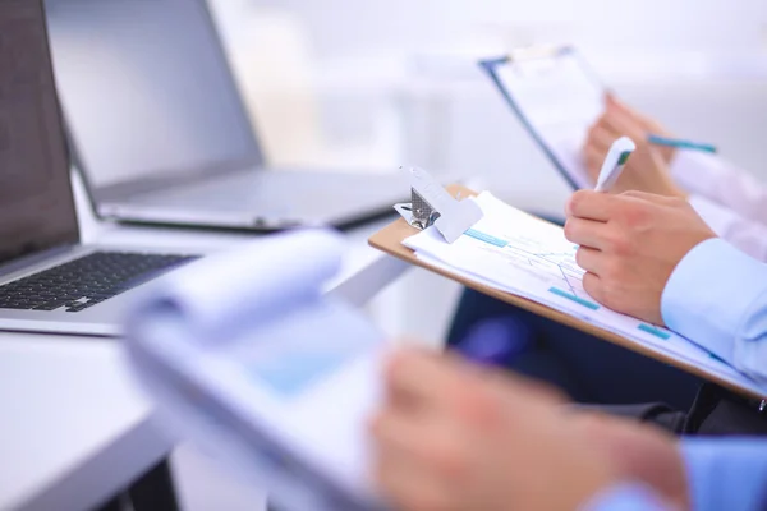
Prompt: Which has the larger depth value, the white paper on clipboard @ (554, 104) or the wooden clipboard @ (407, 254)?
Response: the white paper on clipboard

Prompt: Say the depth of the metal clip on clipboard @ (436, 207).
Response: roughly 71.2 centimeters

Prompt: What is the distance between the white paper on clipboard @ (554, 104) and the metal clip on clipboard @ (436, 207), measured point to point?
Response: roughly 31.4 centimeters

